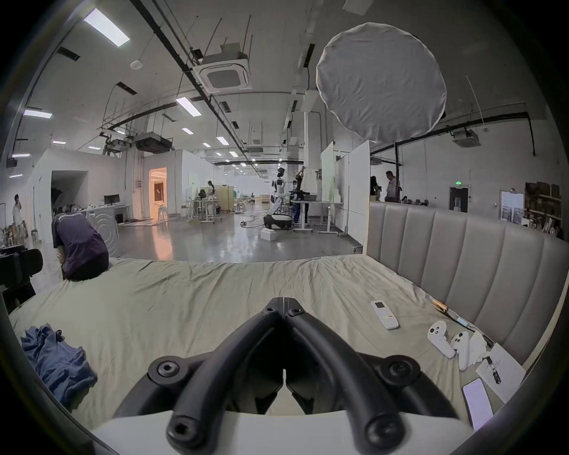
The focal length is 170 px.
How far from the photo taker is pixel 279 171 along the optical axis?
159.78 inches

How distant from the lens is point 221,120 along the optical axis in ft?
15.564

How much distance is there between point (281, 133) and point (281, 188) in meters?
4.461

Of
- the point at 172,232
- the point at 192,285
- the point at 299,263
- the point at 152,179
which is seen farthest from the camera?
the point at 152,179

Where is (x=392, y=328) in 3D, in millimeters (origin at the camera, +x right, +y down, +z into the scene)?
(324, 304, 379)

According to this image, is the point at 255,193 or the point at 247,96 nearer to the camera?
the point at 247,96

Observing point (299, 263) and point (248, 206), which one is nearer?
point (299, 263)

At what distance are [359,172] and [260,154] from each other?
5466 millimetres

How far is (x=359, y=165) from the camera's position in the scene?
263.9cm

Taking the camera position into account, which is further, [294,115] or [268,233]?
[294,115]

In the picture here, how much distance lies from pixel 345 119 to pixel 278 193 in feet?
10.211

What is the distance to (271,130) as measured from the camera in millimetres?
6904

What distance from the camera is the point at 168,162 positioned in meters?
5.581

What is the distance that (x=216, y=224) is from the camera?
4.836 metres

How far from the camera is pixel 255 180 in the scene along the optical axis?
6904mm

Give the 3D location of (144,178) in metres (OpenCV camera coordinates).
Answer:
(-6.049, -2.128, 5.395)

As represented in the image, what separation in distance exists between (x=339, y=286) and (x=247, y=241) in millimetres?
2702

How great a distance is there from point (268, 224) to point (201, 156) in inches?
214.24

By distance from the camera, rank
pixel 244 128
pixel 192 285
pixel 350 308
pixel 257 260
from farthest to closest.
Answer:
pixel 244 128 > pixel 257 260 > pixel 192 285 > pixel 350 308

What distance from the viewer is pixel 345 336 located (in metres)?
0.390

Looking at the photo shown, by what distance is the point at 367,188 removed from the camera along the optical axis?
2394 mm

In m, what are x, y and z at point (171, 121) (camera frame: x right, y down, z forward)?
(-4.674, -4.394, 4.979)

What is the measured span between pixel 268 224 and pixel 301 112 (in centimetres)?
485.8
